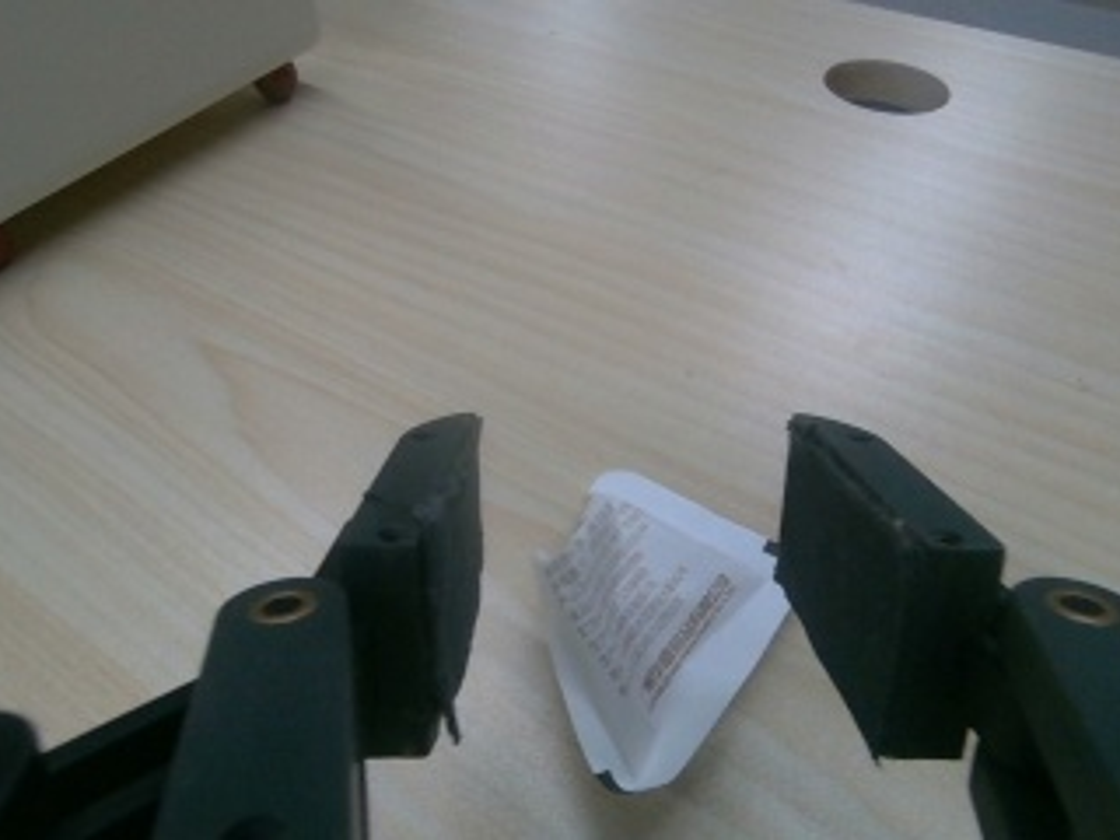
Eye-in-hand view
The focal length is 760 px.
**the small white paper packet how wide
No need to be exact. Answer in a sentence.**
The small white paper packet has a width of 4 cm.

